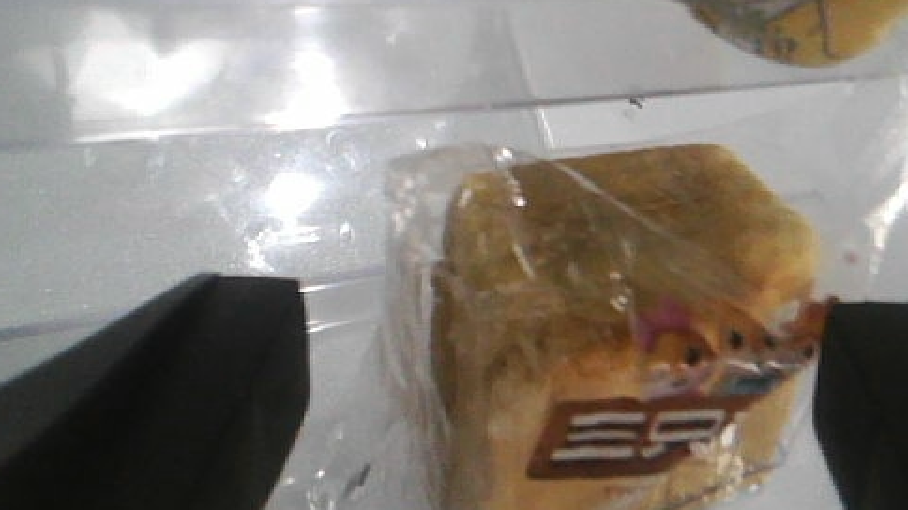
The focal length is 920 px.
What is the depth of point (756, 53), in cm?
16.6
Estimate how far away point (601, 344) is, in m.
0.14
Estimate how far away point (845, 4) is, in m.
0.15
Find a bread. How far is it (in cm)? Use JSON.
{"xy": [614, 287], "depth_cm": 14.4}
